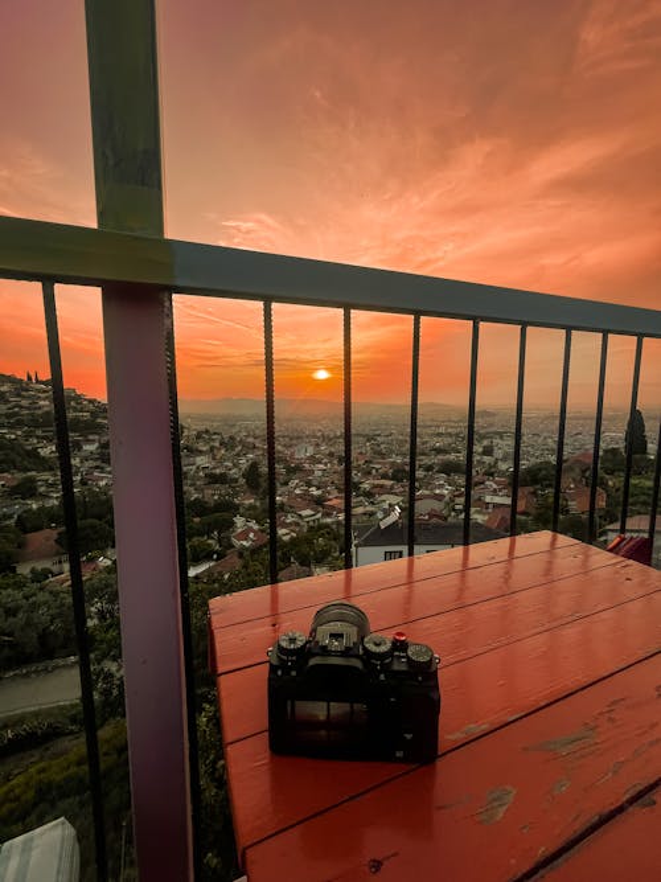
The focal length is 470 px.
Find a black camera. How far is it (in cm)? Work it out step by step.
Pixel: (352, 692)
Opposite edges: (269, 669), (438, 714)
Size in pixels = √((438 − 269)² + (714 − 669)²) = 175 px
Real size ≈ 14.3 cm
Distance from the camera = focal length × real size ÷ size in pixels = 470 × 14.3 ÷ 175 = 38.4 cm
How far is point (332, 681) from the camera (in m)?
0.373
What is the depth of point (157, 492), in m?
0.550
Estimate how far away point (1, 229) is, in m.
0.434
